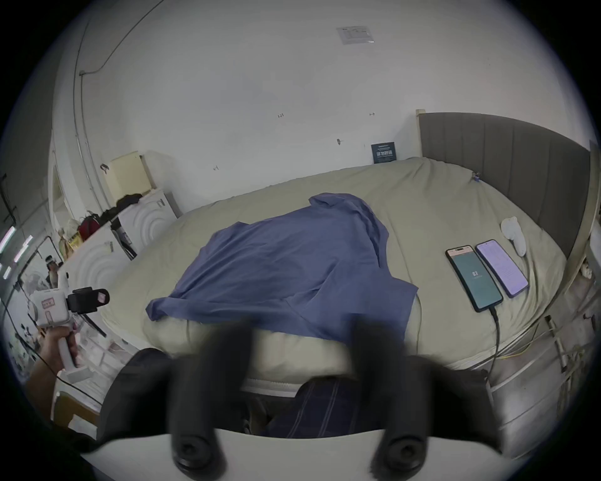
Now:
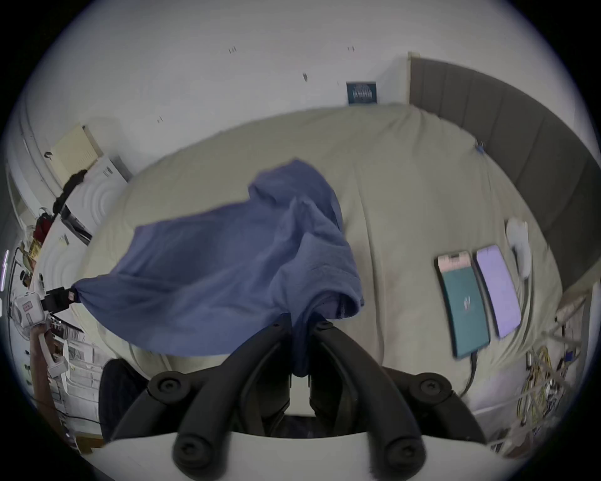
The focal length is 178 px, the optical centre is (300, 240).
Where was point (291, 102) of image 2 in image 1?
[328, 163]
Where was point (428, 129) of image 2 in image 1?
[436, 173]
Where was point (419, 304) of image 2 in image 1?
[439, 277]
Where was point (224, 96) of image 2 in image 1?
[273, 155]
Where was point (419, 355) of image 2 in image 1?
[447, 308]
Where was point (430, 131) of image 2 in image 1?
[438, 174]
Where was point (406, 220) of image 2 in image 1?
[423, 232]
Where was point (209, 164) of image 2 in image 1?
[268, 207]
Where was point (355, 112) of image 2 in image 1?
[380, 168]
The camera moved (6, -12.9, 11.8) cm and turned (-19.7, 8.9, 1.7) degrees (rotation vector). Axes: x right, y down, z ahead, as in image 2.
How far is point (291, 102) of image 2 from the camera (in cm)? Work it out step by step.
Match in image 1: (328, 163)
Lens distortion: too large to triangulate
Depth by eye ~ 82.2 cm
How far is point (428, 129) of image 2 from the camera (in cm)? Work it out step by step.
Match in image 1: (436, 173)
Lens distortion: too large to triangulate
Depth by eye ~ 42.9 cm
